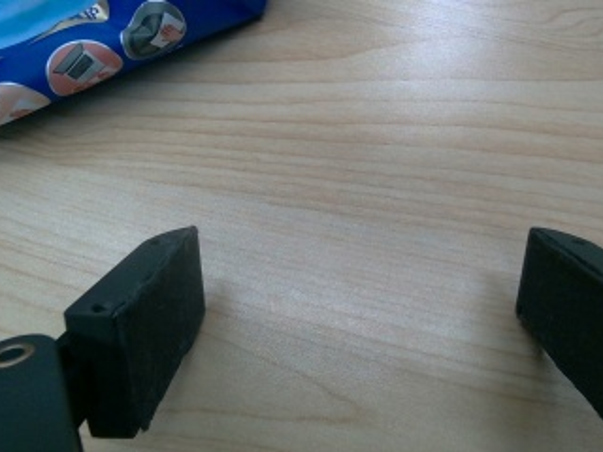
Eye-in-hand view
Next: depth of the point at 351,23 minus depth of the point at 44,162.
2.6 cm
Is it the case that the point at 298,419 is closer to the camera than the point at 202,179? Return a boolean.
true
Which is nearer to the camera, would you say: the point at 102,208 or the point at 600,339?
the point at 600,339
